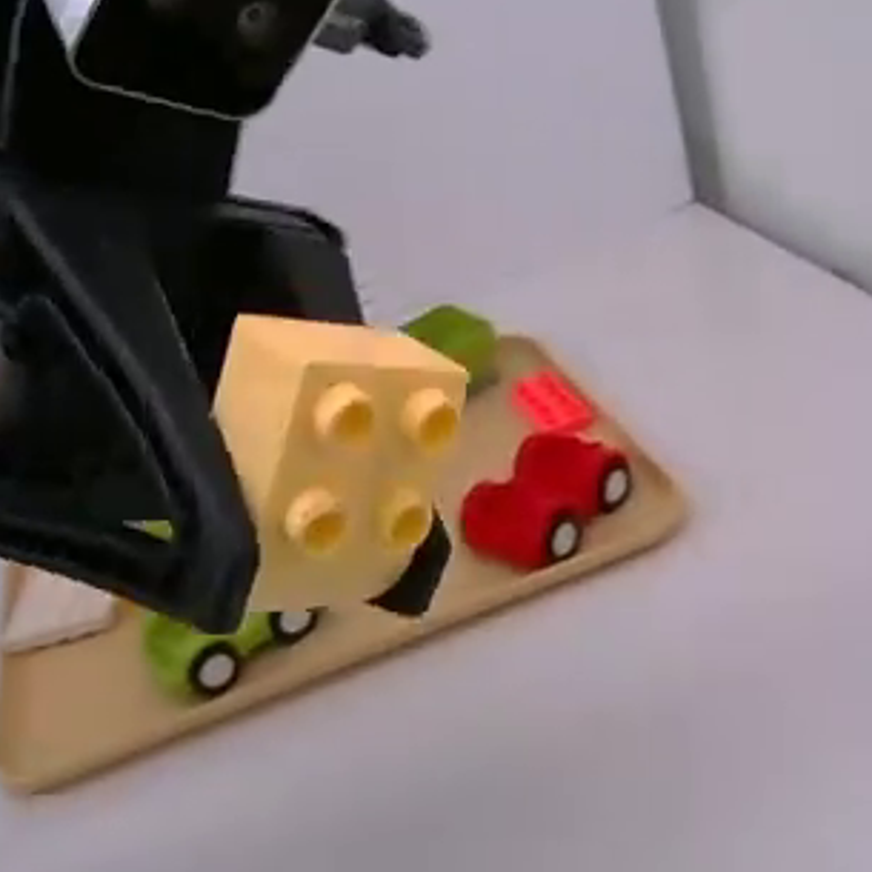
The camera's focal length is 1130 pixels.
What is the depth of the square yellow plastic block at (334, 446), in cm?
16.8
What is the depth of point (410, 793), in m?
0.476
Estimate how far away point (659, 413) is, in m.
0.680
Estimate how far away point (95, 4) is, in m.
0.193
